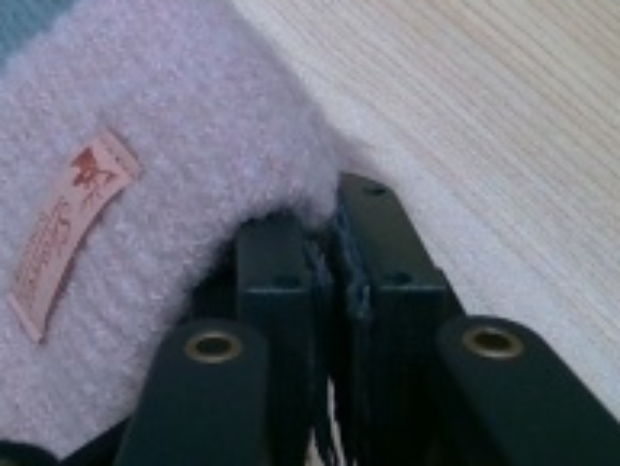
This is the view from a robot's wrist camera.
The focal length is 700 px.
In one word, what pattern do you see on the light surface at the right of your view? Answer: Streaks
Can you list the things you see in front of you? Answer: I see a fuzzy pale purple knitted item with a small sewn-on label, a bit of teal in the corner, a light streaked surface and my gripper's jaws.
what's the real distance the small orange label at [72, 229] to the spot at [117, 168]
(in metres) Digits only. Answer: 0.010
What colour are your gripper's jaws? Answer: Black
